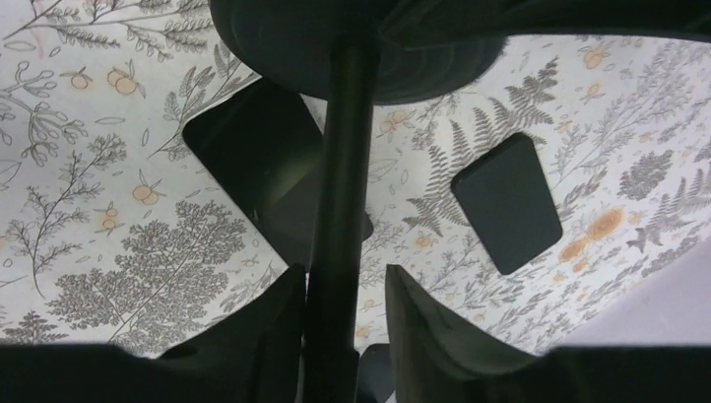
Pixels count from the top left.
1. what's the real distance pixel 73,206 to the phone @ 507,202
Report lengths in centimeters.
31.1 centimeters
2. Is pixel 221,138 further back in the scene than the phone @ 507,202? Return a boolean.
False
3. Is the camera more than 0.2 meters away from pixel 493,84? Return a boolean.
True
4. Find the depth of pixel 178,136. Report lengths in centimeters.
24.0 centimeters
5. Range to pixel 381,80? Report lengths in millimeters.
167 millimeters
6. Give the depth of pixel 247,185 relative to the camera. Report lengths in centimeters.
26.3 centimeters
